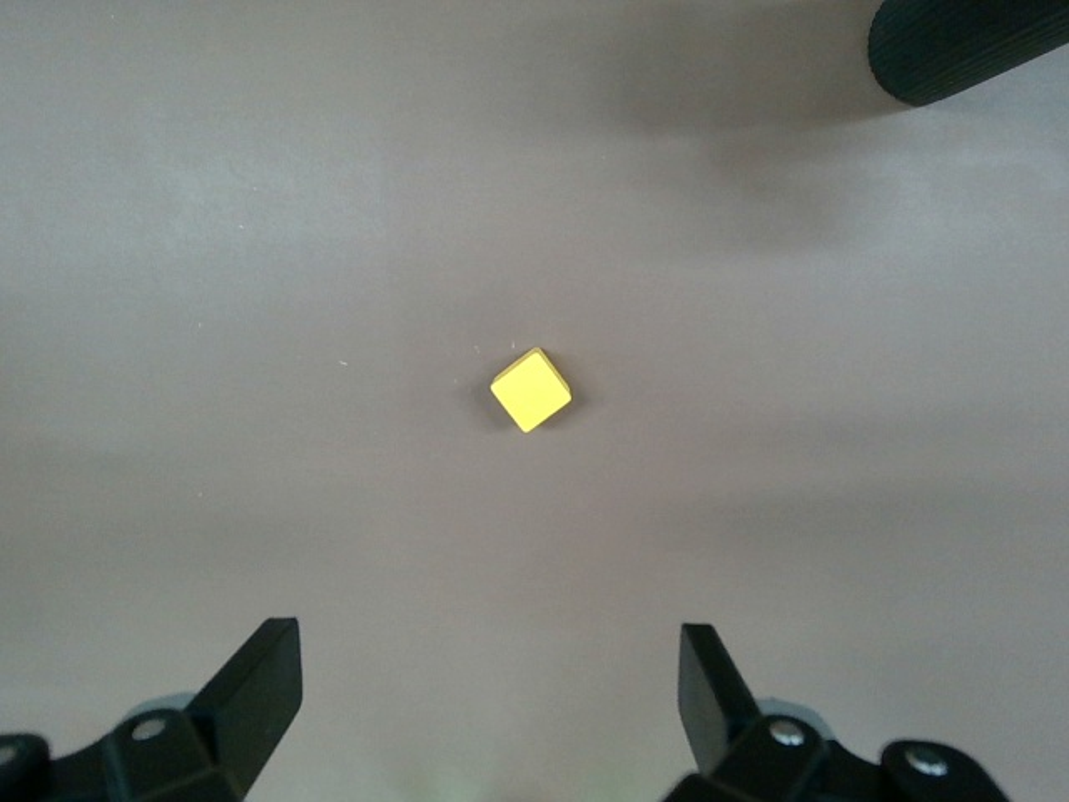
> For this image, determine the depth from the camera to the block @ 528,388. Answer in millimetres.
529
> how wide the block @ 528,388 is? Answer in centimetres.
5.1
